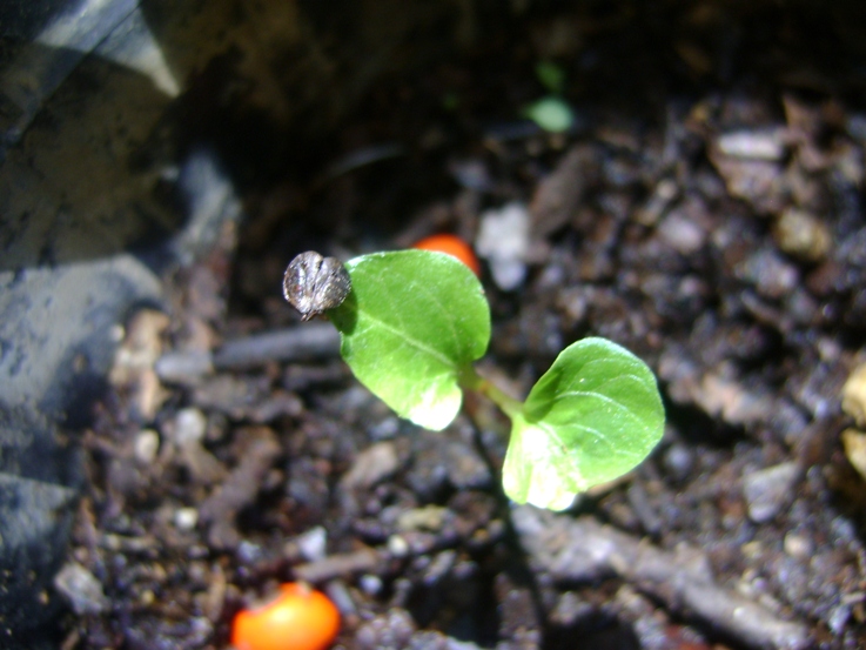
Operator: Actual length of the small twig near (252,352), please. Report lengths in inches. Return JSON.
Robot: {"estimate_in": 0.6}
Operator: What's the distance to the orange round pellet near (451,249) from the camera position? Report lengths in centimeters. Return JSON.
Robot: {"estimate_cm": 9.1}
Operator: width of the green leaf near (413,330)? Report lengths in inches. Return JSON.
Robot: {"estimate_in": 0.5}
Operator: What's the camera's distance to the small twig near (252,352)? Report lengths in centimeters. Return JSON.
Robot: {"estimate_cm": 8.9}
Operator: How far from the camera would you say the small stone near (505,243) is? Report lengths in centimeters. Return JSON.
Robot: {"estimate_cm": 9.3}
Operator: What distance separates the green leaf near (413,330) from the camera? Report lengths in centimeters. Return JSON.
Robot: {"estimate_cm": 7.2}
